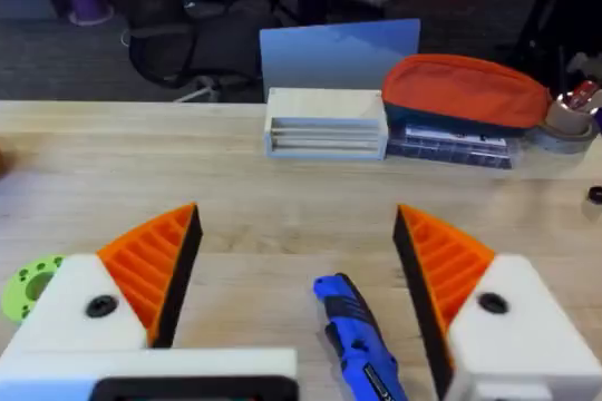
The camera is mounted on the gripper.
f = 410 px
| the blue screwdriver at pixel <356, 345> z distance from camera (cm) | 41.3 |
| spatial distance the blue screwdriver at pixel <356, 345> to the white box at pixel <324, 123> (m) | 0.334 |
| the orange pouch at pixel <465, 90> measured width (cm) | 10.8 |
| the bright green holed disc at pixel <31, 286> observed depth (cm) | 47.5 |
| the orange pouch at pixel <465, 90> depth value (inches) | 23.2 |
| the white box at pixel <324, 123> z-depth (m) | 0.619 |
